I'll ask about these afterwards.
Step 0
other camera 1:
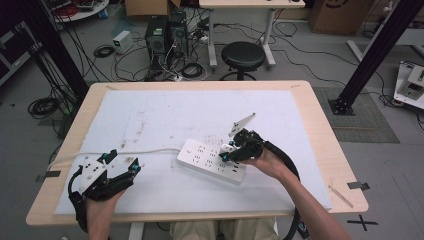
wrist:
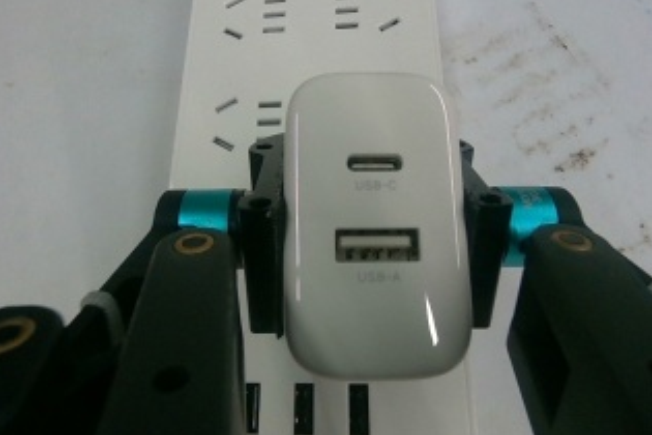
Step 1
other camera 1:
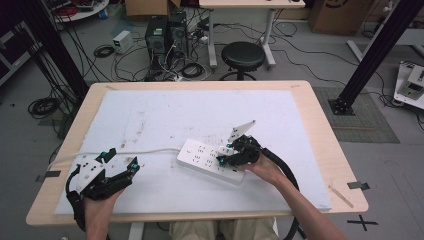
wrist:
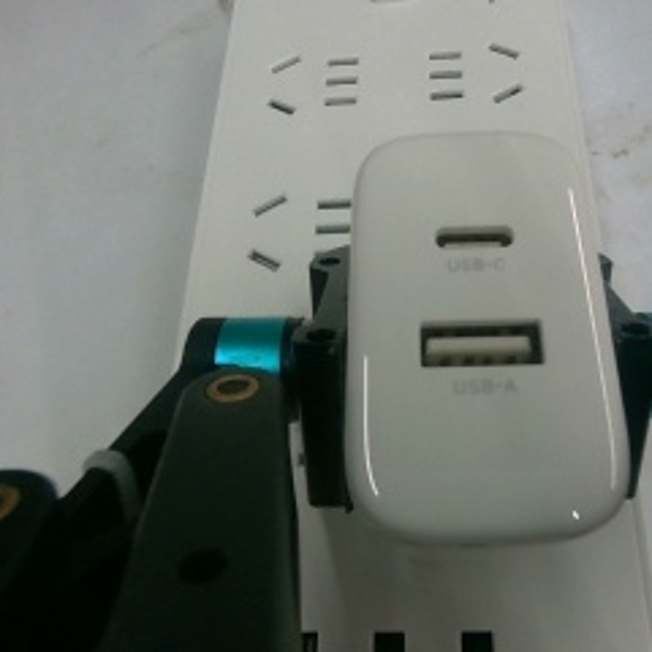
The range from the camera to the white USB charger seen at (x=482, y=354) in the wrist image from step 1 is 79 millimeters.
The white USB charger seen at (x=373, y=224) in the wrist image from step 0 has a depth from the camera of 87 millimeters.
